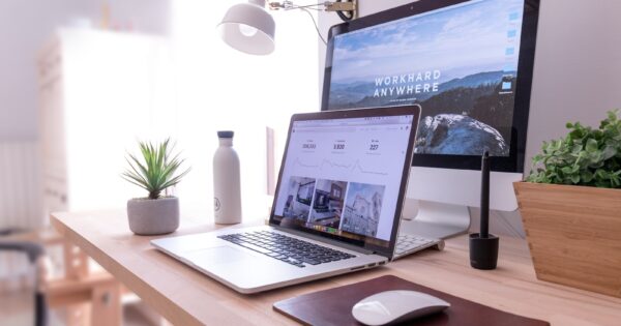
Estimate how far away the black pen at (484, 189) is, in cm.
61.3
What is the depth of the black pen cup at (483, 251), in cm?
60.5
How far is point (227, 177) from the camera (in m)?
0.950
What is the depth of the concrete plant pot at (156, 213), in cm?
86.2
